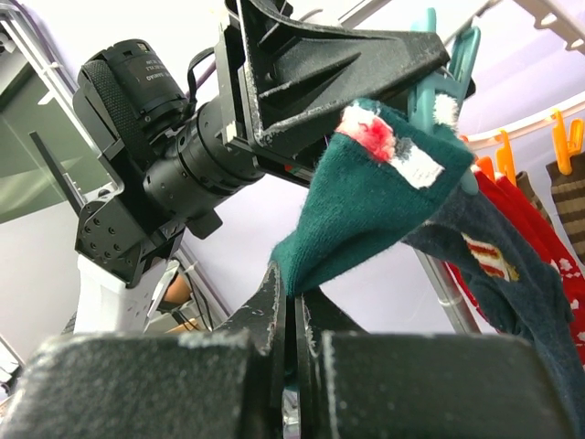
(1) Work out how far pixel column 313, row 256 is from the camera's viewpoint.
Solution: 9.9 centimetres
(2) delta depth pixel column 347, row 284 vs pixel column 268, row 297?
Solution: 52.8 centimetres
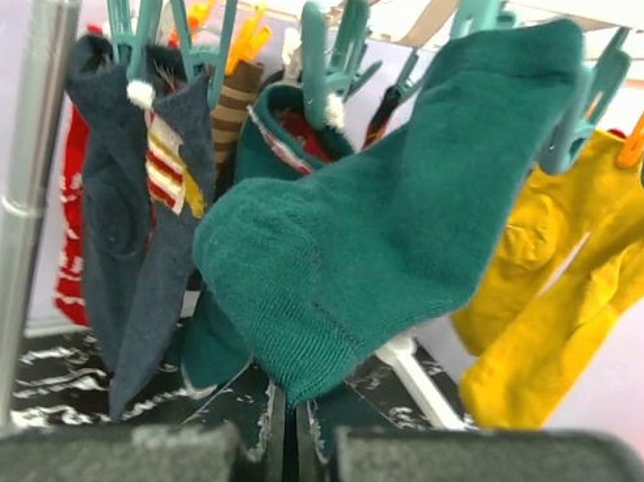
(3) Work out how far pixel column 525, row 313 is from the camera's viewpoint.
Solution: 43.6 centimetres
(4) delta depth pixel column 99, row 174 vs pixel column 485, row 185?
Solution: 19.1 centimetres
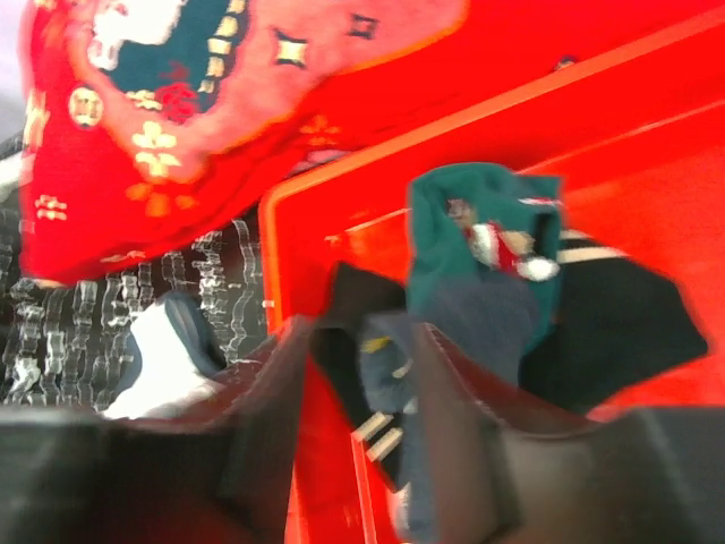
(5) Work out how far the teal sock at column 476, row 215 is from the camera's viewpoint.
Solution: 29.0 centimetres
